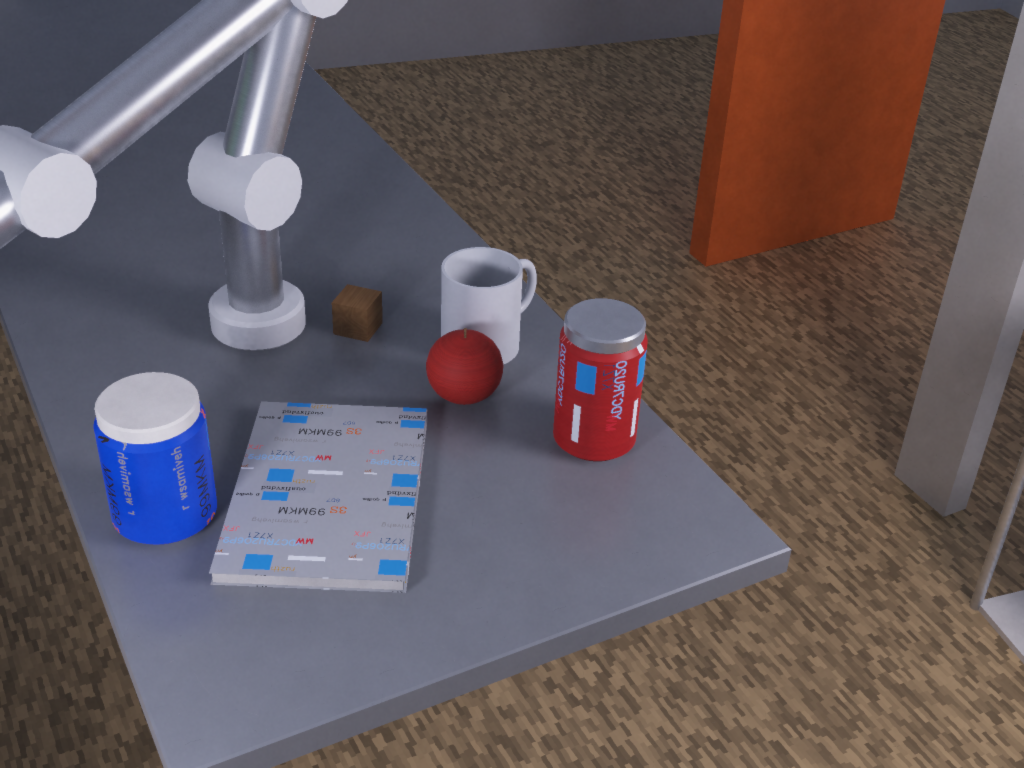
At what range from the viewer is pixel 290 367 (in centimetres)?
130.3

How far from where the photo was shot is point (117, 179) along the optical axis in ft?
5.324

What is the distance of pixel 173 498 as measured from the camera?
1055 mm

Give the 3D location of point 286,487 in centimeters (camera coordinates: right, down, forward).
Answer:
(-19.9, 9.1, 113.1)

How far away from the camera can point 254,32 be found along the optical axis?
1.171 metres

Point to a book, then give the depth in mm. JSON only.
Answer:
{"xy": [324, 499], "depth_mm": 1120}

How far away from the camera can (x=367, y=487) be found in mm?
1135

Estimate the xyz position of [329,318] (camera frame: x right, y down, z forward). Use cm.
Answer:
(-19.7, -7.1, 138.0)

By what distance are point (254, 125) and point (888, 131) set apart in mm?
2318

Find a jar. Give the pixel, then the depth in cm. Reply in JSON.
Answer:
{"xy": [599, 379], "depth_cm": 113.6}

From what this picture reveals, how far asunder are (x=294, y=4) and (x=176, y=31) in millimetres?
115

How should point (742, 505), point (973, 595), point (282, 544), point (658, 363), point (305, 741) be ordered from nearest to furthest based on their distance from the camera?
point (305, 741) < point (282, 544) < point (742, 505) < point (973, 595) < point (658, 363)

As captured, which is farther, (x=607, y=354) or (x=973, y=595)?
(x=973, y=595)

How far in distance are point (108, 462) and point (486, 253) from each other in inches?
18.14

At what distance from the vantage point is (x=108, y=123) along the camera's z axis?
43.51 inches

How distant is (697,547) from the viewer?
110.8cm

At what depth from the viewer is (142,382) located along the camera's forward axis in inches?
41.90

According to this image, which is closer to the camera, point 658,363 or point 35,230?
point 35,230

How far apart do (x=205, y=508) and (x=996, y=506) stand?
5.912 ft
